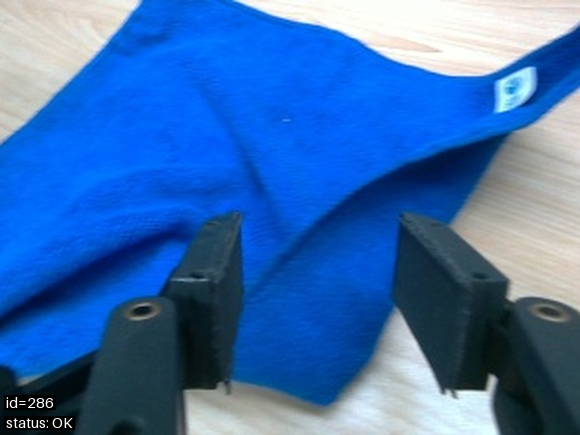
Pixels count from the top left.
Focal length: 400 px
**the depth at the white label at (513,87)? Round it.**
18 cm

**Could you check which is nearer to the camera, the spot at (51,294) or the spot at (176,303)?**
The spot at (176,303)

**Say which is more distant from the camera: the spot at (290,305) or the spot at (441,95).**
The spot at (441,95)

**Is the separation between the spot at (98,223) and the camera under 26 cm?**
Yes

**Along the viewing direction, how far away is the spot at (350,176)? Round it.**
18 cm

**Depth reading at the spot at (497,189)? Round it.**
17 cm

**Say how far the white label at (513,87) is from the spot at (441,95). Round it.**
3 cm

